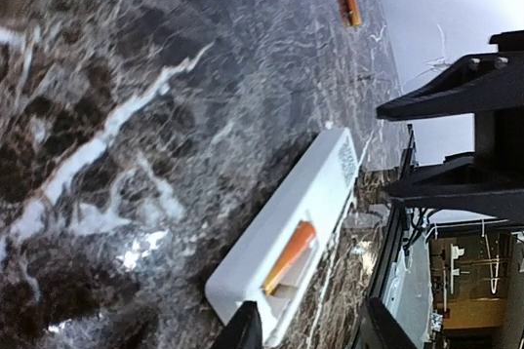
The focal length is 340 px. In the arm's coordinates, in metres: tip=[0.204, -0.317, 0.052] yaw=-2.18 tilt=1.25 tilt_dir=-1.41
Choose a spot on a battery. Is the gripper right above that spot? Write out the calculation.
Battery: at (290, 256)
Where the gripper would land: (218, 301)
Error right in the image ~ 0.029 m
Error up in the image ~ 0.016 m
Image right, in the arm's axes = (cos(yaw), sin(yaw)) = (cos(-2.18), sin(-2.18)) = (-0.572, -0.820)
Image up, in the arm's axes = (-sin(yaw), cos(yaw)) = (0.820, -0.572)
Move = error right * image right + error up * image up = 0.029 * (-0.572, -0.820) + 0.016 * (0.820, -0.572) = (-0.003, -0.033) m
New position = tip + move = (0.204, -0.317) + (-0.003, -0.033) = (0.201, -0.350) m
Distance to move = sqrt((-0.003)**2 + (-0.033)**2) = 0.033 m
Lined up (within 0.02 m)? 0.033 >= 0.02, so no
